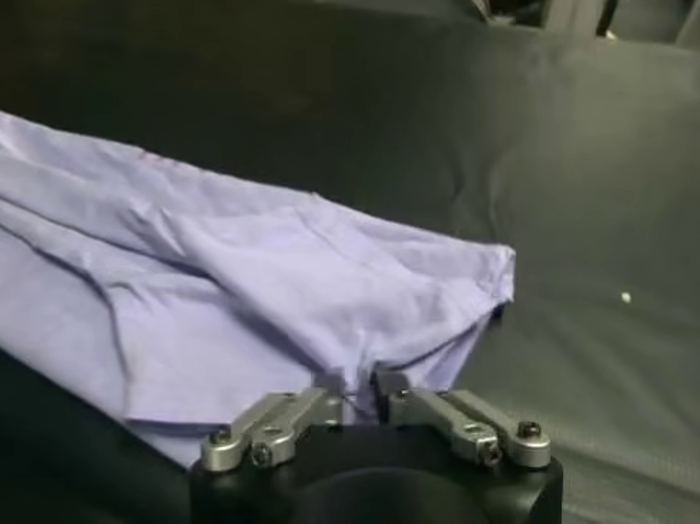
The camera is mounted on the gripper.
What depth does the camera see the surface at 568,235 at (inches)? 13.3
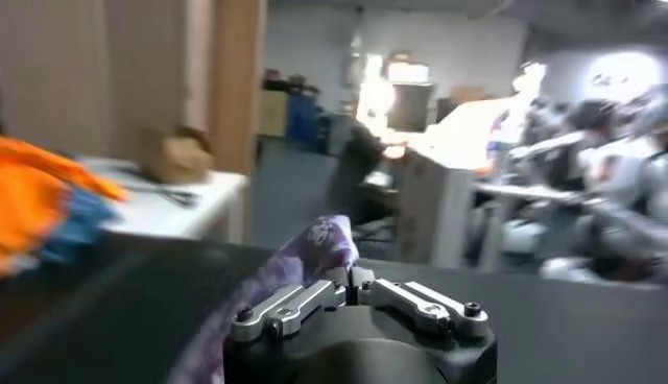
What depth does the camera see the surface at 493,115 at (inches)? 99.5
